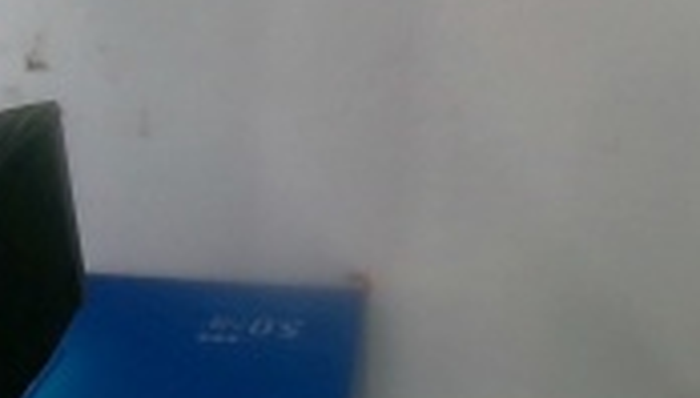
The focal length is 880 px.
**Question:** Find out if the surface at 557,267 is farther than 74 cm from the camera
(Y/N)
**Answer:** N

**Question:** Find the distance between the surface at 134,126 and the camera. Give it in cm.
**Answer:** 30.7 cm

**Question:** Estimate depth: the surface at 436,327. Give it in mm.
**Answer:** 331 mm

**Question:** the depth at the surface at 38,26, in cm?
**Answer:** 29.5 cm

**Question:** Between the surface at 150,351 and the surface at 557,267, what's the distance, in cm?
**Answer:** 14.3 cm

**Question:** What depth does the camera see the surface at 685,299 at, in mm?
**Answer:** 318 mm

